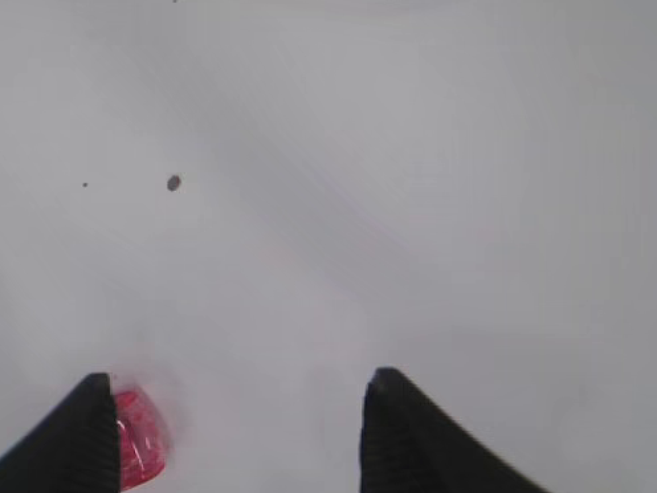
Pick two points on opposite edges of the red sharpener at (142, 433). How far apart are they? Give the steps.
True span ≈ 3.8 cm
Endpoints: (139, 389), (147, 480)
Apparent span = sqrt((147 - 139)^2 + (480 - 389)^2) = 91 px
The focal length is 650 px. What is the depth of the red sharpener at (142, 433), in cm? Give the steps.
Distance = focal length * true span / apparent span = 650 * 3.8 / 91 = 27.1 cm
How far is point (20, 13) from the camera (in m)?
0.27
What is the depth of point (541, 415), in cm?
28.9
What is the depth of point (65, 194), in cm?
27.8
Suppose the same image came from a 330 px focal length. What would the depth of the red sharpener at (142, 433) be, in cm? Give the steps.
Distance = focal length * true span / apparent span = 330 * 3.8 / 91 = 13.8 cm
